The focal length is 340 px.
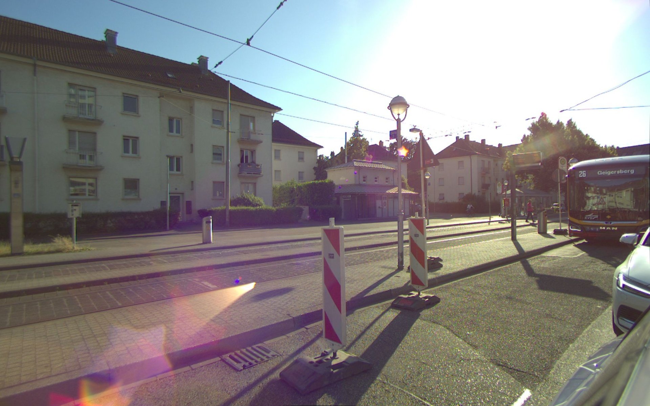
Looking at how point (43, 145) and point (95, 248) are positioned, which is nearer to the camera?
point (95, 248)

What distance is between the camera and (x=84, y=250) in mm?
11365

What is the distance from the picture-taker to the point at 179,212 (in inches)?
863

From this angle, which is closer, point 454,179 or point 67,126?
point 67,126

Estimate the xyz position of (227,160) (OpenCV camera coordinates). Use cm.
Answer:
(-656, -260, 2369)

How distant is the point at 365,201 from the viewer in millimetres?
34575

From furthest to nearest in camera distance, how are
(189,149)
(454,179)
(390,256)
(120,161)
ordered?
(454,179) → (189,149) → (120,161) → (390,256)

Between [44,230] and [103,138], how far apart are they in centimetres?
692

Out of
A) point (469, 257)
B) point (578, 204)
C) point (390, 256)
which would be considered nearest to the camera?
point (469, 257)

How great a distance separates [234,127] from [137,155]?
8.05 meters

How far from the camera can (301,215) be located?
28097 millimetres

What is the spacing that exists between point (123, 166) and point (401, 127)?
22115 mm

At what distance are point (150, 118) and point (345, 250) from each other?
20100mm

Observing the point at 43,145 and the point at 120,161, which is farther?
the point at 120,161

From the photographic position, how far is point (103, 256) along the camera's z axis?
1021 cm

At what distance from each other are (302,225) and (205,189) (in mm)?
8464

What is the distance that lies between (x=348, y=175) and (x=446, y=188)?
35.8m

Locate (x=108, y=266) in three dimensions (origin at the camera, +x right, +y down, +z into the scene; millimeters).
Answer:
(-5648, 1728, 8942)

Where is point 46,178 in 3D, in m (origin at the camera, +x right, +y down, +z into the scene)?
(-16.78, -1.23, 20.55)

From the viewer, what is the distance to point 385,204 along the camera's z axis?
3578 centimetres

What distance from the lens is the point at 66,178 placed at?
835 inches

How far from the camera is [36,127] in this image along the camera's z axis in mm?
20229

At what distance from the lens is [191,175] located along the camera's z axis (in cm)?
2682
